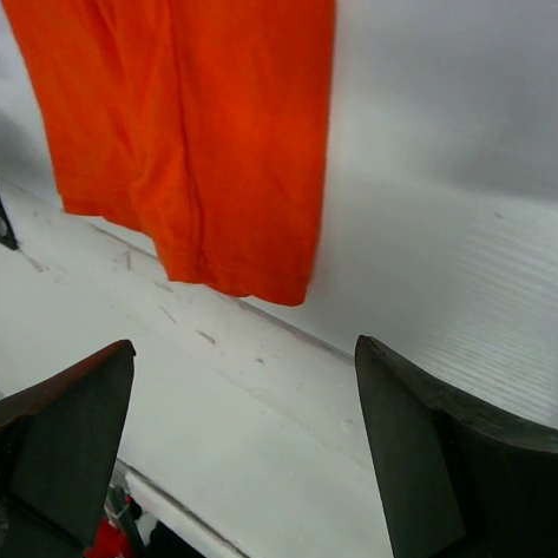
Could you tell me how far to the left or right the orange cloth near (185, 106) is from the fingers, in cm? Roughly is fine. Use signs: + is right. -3
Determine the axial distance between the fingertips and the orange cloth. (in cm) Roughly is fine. 12
